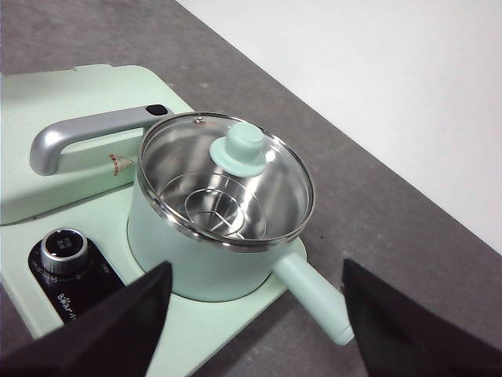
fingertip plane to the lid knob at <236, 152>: 16.5 cm
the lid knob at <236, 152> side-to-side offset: left by 1.7 cm
